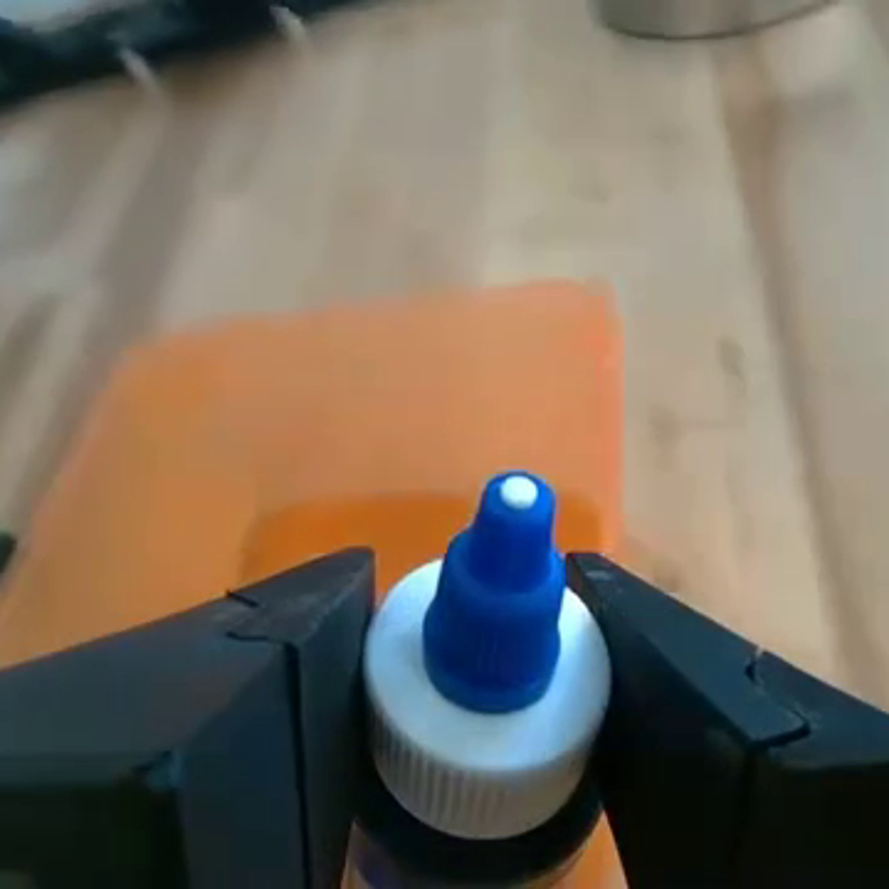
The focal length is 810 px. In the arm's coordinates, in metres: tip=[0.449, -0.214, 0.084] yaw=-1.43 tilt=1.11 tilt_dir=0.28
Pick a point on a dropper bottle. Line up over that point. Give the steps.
Dropper bottle: at (500, 660)
Spot straight below the gripper: (568, 798)
Error right in the picture ≈ 0.006 m, ignoring height (the point only appears left of the landing spot because of the viewpoint)
Error up in the picture ≈ -0.022 m, ignoring height (the point only appears above the landing spot because of the viewpoint)
Picture right, in the arm's axes = (cos(yaw), sin(yaw)) = (cos(-1.43), sin(-1.43)) = (0.140, -0.990)
Picture up, in the arm's axes = (-sin(yaw), cos(yaw)) = (0.990, 0.140)
Move = error right · picture right + error up · picture up = 0.006 · (0.140, -0.990) + (-0.022) · (0.990, 0.140) = (-0.021, -0.009) m
Goal = tip + move = (0.449, -0.214) + (-0.021, -0.009) = (0.428, -0.223) m
Length of the move = √((-0.021)² + (-0.009)²) = 0.023 m
Already lined up (within 0.02 m)? 0.023 ≥ 0.02, so no
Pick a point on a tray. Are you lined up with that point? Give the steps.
Tray: at (317, 445)
Spot straight below the gripper: (568, 798)
Error right in the picture ≈ -0.064 m
Error up in the picture ≈ 0.117 m
Picture right, in the arm's axes = (cos(yaw), sin(yaw)) = (cos(-1.43), sin(-1.43)) = (0.140, -0.990)
Picture up, in the arm's axes = (-sin(yaw), cos(yaw)) = (0.990, 0.140)
Move = error right · picture right + error up · picture up = -0.064 · (0.140, -0.990) + 0.117 · (0.990, 0.140) = (0.107, 0.080) m
Goal = tip + move = (0.449, -0.214) + (0.107, 0.080) = (0.556, -0.134) m
Length of the move = √(0.107² + 0.080²) = 0.134 m
Lined up (within 0.02 m)? 0.134 ≥ 0.02, so no
